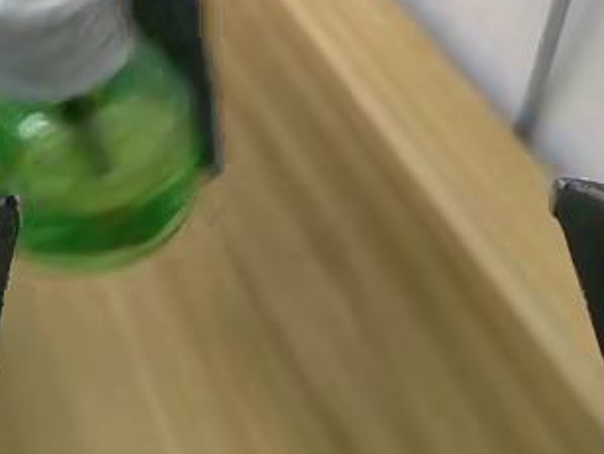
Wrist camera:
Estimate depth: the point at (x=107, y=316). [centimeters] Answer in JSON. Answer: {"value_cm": 29.4}
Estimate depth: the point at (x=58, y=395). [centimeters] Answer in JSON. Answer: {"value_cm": 27.6}
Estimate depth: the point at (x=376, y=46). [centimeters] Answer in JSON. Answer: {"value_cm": 38.5}
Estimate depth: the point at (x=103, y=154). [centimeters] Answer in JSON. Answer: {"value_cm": 14.2}
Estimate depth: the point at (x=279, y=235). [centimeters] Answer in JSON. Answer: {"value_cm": 32.0}
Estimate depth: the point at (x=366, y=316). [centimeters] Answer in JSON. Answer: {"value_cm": 30.5}
